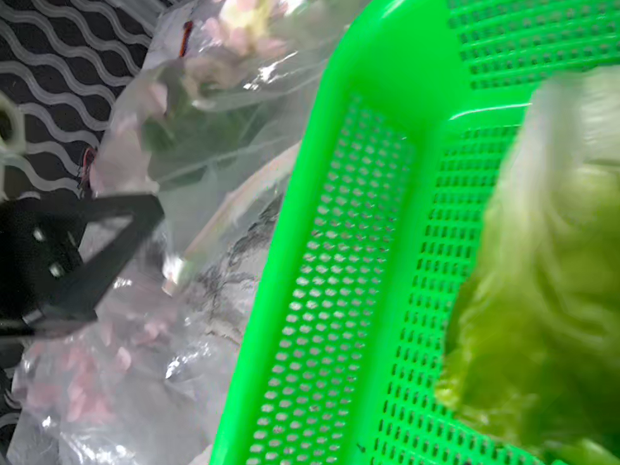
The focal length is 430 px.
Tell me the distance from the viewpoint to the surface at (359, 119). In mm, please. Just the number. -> 295
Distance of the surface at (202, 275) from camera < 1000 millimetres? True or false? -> true
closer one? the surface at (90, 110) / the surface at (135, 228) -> surface at (135, 228)
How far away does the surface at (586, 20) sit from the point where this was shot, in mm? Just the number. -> 233
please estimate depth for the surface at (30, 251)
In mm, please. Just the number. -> 241
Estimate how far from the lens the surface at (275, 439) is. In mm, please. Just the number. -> 254
